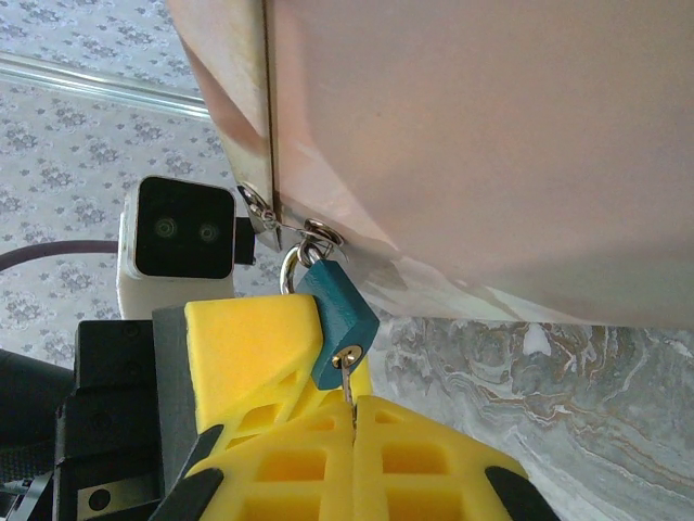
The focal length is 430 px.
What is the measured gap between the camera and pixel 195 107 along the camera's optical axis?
78.2 cm

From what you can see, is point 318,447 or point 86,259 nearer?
point 318,447

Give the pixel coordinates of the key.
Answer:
(347, 382)

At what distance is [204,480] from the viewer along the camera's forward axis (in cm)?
6.1

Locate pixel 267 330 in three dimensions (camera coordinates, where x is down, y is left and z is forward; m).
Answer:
(0.017, 0.020, 0.102)

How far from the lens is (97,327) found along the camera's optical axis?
0.473 feet

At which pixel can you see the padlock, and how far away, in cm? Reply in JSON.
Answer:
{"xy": [338, 313], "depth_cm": 10.4}

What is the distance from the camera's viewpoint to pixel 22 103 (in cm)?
71.5

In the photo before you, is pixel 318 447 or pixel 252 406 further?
pixel 252 406

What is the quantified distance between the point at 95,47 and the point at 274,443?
80.3 cm

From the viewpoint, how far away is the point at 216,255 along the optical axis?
0.570ft

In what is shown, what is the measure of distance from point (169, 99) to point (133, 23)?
167 millimetres

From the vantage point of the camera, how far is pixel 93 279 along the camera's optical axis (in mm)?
696

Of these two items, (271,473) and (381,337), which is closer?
(271,473)

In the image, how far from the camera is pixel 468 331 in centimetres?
28.7

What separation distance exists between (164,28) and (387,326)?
544 millimetres

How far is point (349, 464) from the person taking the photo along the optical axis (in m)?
0.07

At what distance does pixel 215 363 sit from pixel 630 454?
0.541 ft

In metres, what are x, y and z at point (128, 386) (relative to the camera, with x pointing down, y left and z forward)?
(0.042, 0.073, 0.139)
